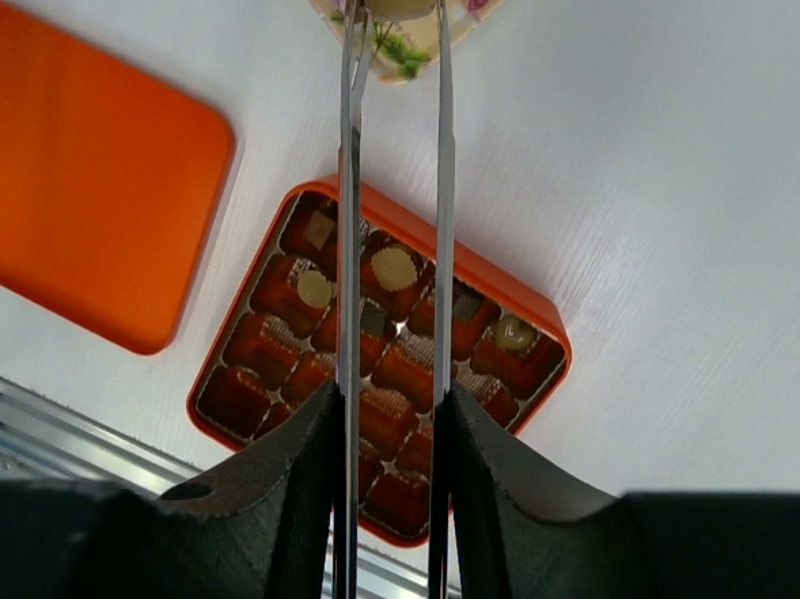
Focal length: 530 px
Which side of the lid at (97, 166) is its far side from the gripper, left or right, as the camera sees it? left
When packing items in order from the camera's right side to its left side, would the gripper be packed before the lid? yes
